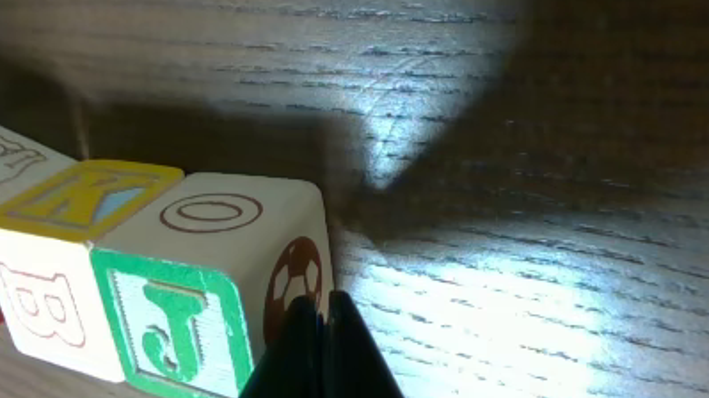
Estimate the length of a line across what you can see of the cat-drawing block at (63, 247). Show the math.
Physical span ≈ 3.9 cm
Opposite edges: (32, 356), (89, 160)
Span in the image = √((89 - 32)² + (356 - 160)²) = 204 px
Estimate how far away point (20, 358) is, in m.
0.178
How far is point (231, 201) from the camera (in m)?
0.101
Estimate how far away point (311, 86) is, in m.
0.098
